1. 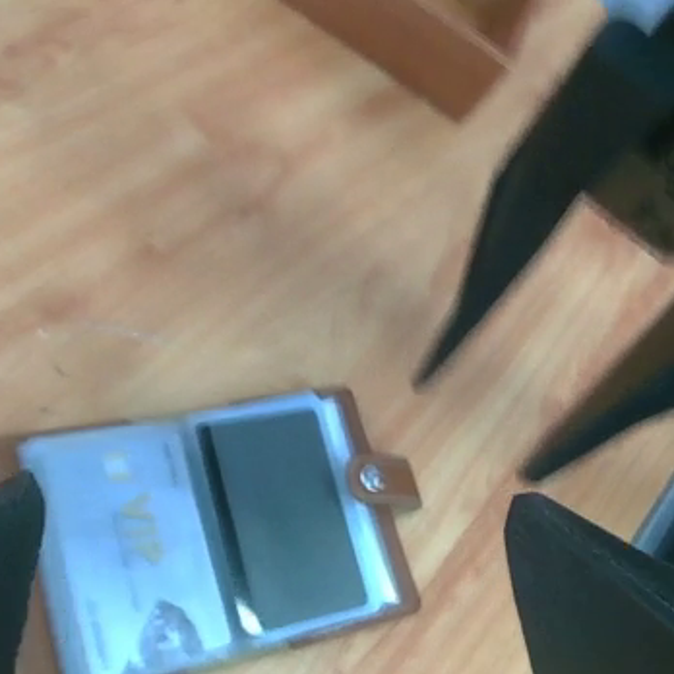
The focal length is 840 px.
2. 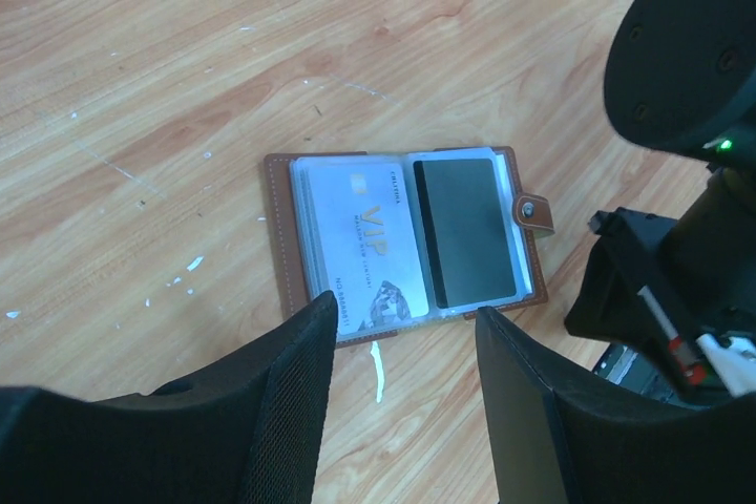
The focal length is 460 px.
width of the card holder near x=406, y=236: 96mm
